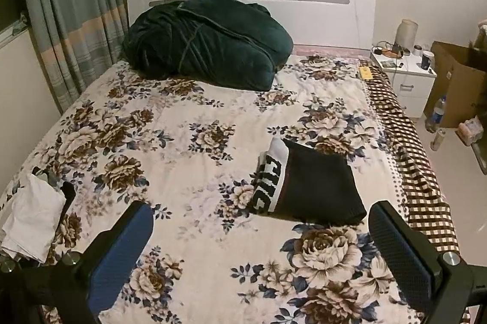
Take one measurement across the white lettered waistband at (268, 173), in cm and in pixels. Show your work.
Actual span ≈ 8.9 cm
Endpoints: (257, 172), (285, 176)
Span in pixels = √((285 - 257)² + (176 - 172)²) = 28 px
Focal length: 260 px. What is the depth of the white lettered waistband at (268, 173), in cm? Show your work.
Distance = focal length · actual span / span in pixels = 260 · 8.9 / 28 = 82.6 cm
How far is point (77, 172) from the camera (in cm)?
84.2
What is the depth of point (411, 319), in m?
0.45
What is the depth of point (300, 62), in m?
1.54
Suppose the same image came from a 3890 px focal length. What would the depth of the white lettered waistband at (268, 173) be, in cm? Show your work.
Distance = focal length · actual span / span in pixels = 3890 · 8.9 / 28 = 1236.5 cm
